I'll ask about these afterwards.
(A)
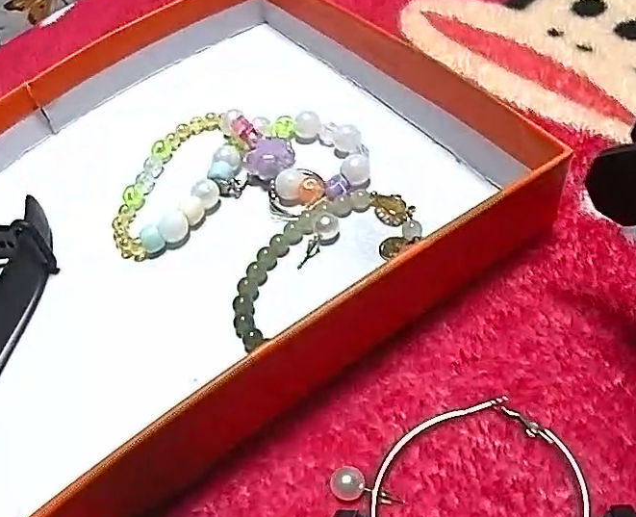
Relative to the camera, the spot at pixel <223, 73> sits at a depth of 0.25 metres.
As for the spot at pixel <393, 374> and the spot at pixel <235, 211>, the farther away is the spot at pixel <235, 211>.
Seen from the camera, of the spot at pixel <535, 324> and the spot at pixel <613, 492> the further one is the spot at pixel <535, 324>.
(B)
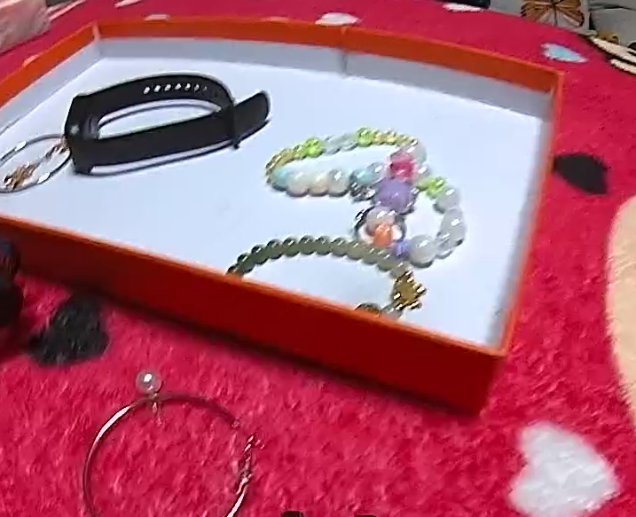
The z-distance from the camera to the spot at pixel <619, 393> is 0.15 metres.
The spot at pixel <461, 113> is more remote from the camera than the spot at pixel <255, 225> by 0.06 metres.
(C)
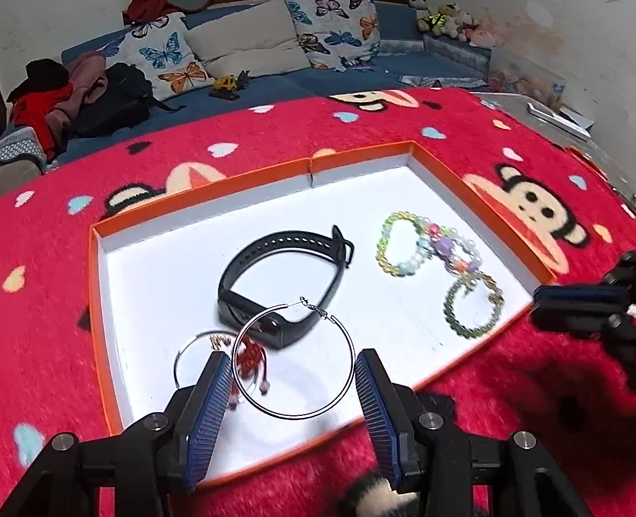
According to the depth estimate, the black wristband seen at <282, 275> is 0.22 metres from the camera.
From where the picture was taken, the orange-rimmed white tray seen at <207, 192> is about 0.24 metres away.
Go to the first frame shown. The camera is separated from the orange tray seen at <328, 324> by 0.13 metres.
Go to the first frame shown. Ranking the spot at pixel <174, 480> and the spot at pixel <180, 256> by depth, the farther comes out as the spot at pixel <180, 256>.
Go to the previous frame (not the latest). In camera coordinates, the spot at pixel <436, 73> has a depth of 0.28 metres.
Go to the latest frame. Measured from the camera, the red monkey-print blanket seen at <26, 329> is 0.18 metres away.
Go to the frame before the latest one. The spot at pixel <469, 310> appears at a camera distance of 0.17 metres.
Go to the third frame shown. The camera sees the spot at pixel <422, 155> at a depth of 0.30 metres.
